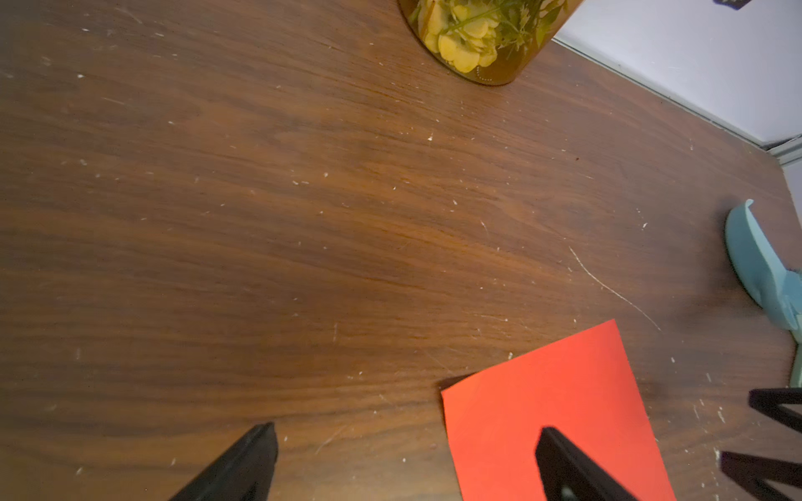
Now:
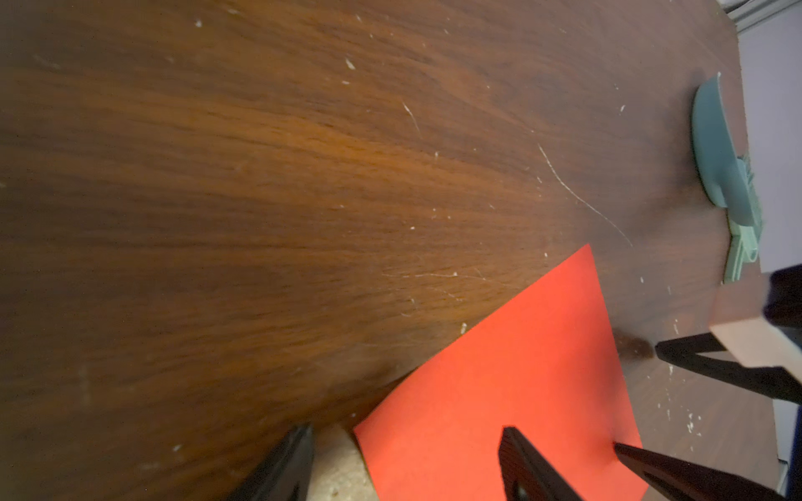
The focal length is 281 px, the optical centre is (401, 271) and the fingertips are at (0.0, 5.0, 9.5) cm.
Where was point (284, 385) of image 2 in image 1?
[407, 358]
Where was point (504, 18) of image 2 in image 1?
[545, 173]
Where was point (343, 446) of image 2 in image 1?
[430, 403]
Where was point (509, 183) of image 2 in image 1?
[546, 269]
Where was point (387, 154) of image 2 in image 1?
[470, 246]
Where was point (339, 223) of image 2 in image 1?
[442, 279]
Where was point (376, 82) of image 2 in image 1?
[467, 210]
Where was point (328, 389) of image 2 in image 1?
[428, 368]
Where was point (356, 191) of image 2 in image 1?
[452, 264]
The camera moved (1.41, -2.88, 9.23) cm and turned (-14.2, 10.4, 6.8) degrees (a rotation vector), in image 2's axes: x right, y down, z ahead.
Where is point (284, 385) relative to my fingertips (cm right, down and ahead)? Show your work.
Match in image 1: (407, 358)
Lens distortion: small
Without the rotation = (407, 358) rotated by (14.2, -10.4, -6.8) degrees = (362, 288)
Parallax in y = 288 - 385 = -97 px
Pixels from centre = 288 - 271 = 17 px
Depth = (focal length * move down - pixels from centre * move ahead) / parallax = (281 * (-2.88) - 17 * 9.23) / (-97) = (-809.28 - 156.91) / (-97) = -966.19 / (-97) = 10.0 cm
Right of the camera ≈ -4.2 cm
Down from the camera ≈ 3.7 cm
Offset = (right, down, depth) - fingertips = (-4.2, 3.7, 10.0) - (0.0, 5.0, 9.5) = (-4.2, -1.3, 0.5) cm
Between the fingers? maybe
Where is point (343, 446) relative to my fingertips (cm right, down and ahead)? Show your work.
Match in image 1: (430, 403)
Lens distortion: small
Without the rotation = (430, 403) rotated by (14.2, -10.4, -6.8) degrees = (389, 324)
Parallax in y = 324 - 446 = -122 px
Pixels from centre = 324 - 271 = 53 px
Depth = (focal length * move down - pixels from centre * move ahead) / parallax = (281 * (-2.88) - 53 * 9.23) / (-122) = (-809.28 - 489.19) / (-122) = -1298.47 / (-122) = 10.6 cm
Right of the camera ≈ -2.2 cm
Down from the camera ≈ 6.1 cm
Offset = (right, down, depth) - fingertips = (-2.2, 6.1, 10.6) - (0.0, 5.0, 9.5) = (-2.2, 1.1, 1.1) cm
Between the fingers? maybe
